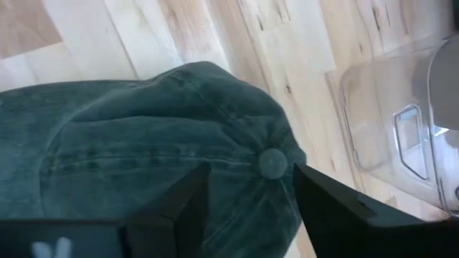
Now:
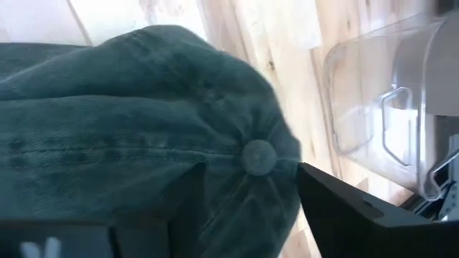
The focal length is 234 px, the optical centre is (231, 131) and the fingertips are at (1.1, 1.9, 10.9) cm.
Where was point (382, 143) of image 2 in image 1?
[400, 159]
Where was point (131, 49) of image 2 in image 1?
[171, 83]
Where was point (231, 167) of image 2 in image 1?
[249, 173]
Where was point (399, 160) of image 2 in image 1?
[417, 175]
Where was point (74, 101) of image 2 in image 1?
[129, 121]
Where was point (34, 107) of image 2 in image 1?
[102, 126]
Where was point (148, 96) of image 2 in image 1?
[183, 116]
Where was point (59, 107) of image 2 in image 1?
[118, 125]
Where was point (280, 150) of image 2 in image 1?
[290, 157]
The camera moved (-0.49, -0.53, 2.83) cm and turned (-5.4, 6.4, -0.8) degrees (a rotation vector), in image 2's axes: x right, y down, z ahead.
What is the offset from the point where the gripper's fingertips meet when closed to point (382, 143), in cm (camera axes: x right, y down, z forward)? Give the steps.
Match in image 1: (400, 159)
Lens distortion: small
Without the rotation = (400, 159) rotated by (5.4, -6.4, 0.8) degrees = (362, 138)
Disparity in x = 362 - 382 = -20 px
Pixels from centre = 362 - 231 = 131 px
Depth = (focal length × move right - pixels from centre × move ahead) / disparity = (234 × (-0.49) - 131 × 2.83) / (-20) = (-114.66 - 370.73) / (-20) = -485.39 / (-20) = 24.3 cm
Right of the camera ≈ 15.9 cm
Down from the camera ≈ 1.3 cm
Offset = (right, down, depth) - fingertips = (15.9, 1.3, 24.3) - (1.1, 1.9, 10.9) = (14.8, -0.6, 13.4) cm
Would closing now pinch that exact spot? no
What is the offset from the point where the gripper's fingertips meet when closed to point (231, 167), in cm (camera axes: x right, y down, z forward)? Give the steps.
Match in image 1: (249, 173)
Lens distortion: small
Without the rotation = (249, 173) rotated by (5.4, -6.4, 0.8) degrees = (222, 151)
Disparity in y = 151 - 167 = -16 px
Pixels from centre = 151 - 131 = 20 px
Depth = (focal length × move down - pixels from centre × move ahead) / disparity = (234 × (-0.53) - 20 × 2.83) / (-16) = (-124.02 - 56.6) / (-16) = -180.62 / (-16) = 11.3 cm
Right of the camera = (x - centre x) × depth / focal length = (231 - 231) × 11.3 / 234 = 0.0 cm
Down from the camera = (y - centre y) × depth / focal length = (167 - 131) × 11.3 / 234 = 1.7 cm
Offset = (right, down, depth) - fingertips = (0.0, 1.7, 11.3) - (1.1, 1.9, 10.9) = (-1.1, -0.2, 0.4) cm
Would closing now pinch that exact spot? yes
